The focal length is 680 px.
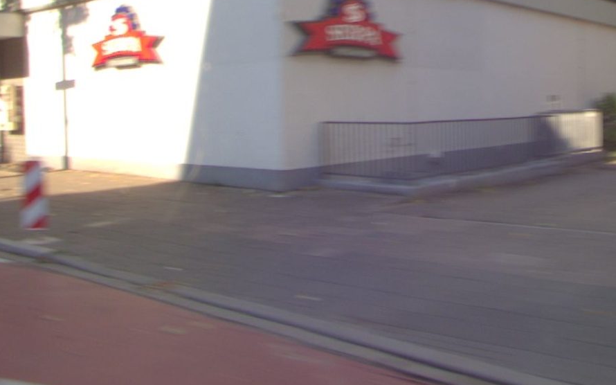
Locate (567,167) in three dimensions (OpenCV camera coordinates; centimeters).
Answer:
(589, -50, 1478)

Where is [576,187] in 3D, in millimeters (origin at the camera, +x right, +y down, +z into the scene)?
(4693, -49, 11381)

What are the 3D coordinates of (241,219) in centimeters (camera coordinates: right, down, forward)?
(-81, 33, 916)

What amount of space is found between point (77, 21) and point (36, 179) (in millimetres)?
8141

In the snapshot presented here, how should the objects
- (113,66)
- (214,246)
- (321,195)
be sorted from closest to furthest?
(214,246)
(321,195)
(113,66)

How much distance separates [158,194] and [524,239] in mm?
6520

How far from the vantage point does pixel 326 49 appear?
11294 millimetres

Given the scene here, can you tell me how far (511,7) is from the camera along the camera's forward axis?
15505 millimetres

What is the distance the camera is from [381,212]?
9.26 metres

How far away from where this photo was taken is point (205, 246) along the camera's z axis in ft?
25.8

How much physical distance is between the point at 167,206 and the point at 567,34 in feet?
40.8

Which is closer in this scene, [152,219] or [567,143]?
[152,219]

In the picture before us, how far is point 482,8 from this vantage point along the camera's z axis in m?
14.6

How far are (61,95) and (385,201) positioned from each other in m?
9.47

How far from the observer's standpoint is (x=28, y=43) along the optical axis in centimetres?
1729

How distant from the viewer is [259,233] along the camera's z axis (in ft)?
27.4

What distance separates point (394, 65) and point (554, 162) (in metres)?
3.96

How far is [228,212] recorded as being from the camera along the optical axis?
9.71m

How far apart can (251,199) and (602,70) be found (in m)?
13.6

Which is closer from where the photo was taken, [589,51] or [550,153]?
[550,153]

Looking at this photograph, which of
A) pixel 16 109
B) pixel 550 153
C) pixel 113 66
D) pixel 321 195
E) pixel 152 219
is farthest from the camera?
pixel 16 109

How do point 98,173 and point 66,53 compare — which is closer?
point 98,173

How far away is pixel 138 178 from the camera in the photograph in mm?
13682
